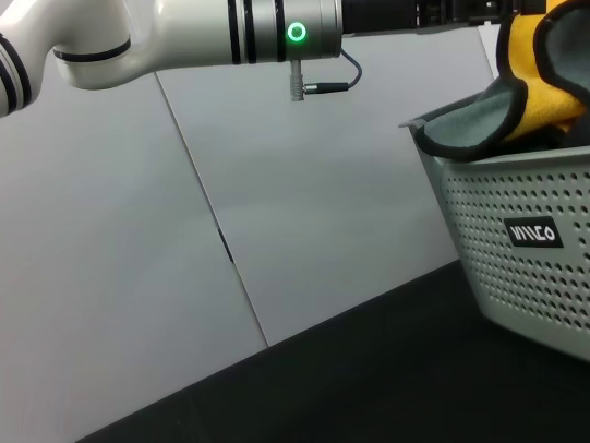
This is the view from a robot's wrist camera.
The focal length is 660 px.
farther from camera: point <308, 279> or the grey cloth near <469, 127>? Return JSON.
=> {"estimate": "point <308, 279>"}
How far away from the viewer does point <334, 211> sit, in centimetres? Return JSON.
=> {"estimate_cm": 80.1}
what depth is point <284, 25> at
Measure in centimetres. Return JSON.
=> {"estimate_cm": 45.1}
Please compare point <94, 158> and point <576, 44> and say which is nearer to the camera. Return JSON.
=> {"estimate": "point <576, 44>"}
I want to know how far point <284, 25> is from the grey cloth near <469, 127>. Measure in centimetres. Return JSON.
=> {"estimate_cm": 15.7}
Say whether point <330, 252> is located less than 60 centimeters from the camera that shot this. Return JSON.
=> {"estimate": false}
